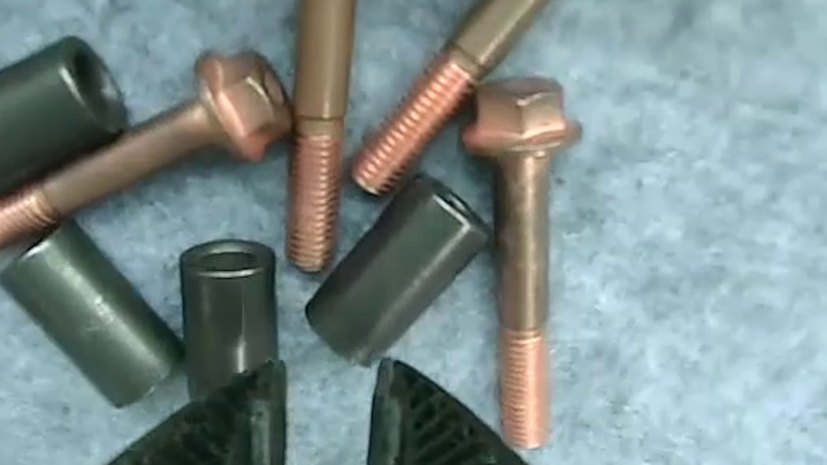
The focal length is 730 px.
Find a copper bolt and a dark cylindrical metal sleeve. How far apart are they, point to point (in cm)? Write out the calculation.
Copper bolt: pixel (239, 113), depth ≈ 11.7 cm
Dark cylindrical metal sleeve: pixel (67, 283), depth ≈ 13.1 cm
Difference in the image plane ≈ 4.3 cm
Depth difference = 13.1 − 11.7 = 1.4 cm
Total distance = √(difference in the image plane² + depth difference²) = √(4.3² + 1.4²) = 4.5 cm
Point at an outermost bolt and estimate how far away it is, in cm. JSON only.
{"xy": [522, 126], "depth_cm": 11.8}
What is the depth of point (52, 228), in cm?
13.5
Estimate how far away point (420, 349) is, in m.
0.149
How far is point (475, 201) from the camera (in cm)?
13.8
